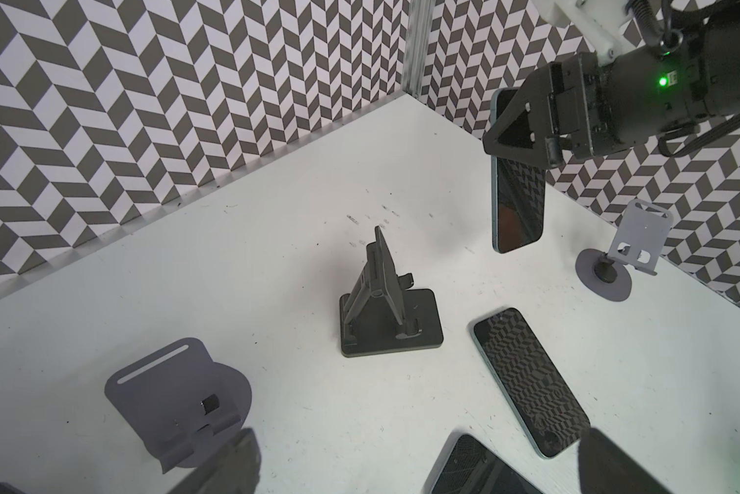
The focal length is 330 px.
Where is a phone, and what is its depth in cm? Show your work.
Position in the image: (541, 399)
Opposite edges: (505, 395), (554, 365)
Span in pixels = sqrt((554 - 505)^2 + (395 - 365)^2) = 57 px
Real span: about 6.7 cm
Depth = focal length * real span / span in pixels = 330 * 6.7 / 57 = 38.8 cm
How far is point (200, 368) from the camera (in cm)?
25.0
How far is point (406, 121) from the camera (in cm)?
62.6
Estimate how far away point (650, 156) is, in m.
0.52
